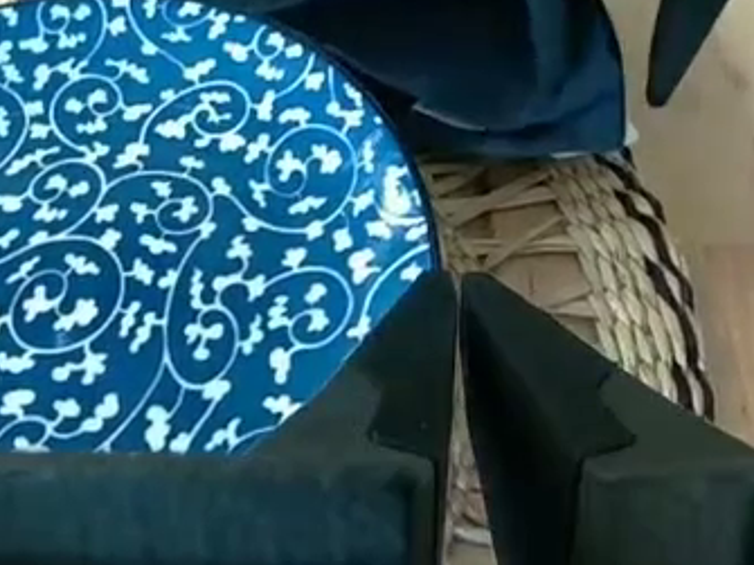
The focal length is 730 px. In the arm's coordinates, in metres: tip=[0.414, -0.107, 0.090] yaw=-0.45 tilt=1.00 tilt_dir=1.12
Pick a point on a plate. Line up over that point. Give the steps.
Plate: pixel (61, 239)
Where the gripper would land: (427, 474)
Offset right in the picture ≈ -0.105 m
Offset up in the picture ≈ 0.063 m
Picture right, in the arm's axes = (cos(yaw), sin(yaw)) = (cos(-0.45), sin(-0.45)) = (0.900, -0.435)
Picture up, in the arm's axes = (-sin(yaw), cos(yaw)) = (0.435, 0.900)
Move = offset right × picture right + offset up × picture up = -0.105 × (0.900, -0.435) + 0.063 × (0.435, 0.900) = (-0.067, 0.102) m
Target = tip + move = (0.414, -0.107) + (-0.067, 0.102) = (0.347, -0.005) m
Distance to move = √((-0.067)² + 0.102²) = 0.122 m
Already lined up (within 0.02 m)? 0.122 ≥ 0.02, so no
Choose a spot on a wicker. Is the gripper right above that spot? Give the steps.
Wicker: pixel (552, 221)
Where the gripper would land: (427, 474)
Offset right in the picture ≈ 0.041 m
Offset up in the picture ≈ 0.074 m
Picture right, in the arm's axes = (cos(yaw), sin(yaw)) = (cos(-0.45), sin(-0.45)) = (0.900, -0.435)
Picture up, in the arm's axes = (-sin(yaw), cos(yaw)) = (0.435, 0.900)
Move = offset right × picture right + offset up × picture up = 0.041 × (0.900, -0.435) + 0.074 × (0.435, 0.900) = (0.069, 0.049) m
Target = tip + move = (0.414, -0.107) + (0.069, 0.049) = (0.483, -0.058) m
Distance to move = √(0.069² + 0.049²) = 0.085 m
Lined up (within 0.02 m)? 0.085 ≥ 0.02, so no
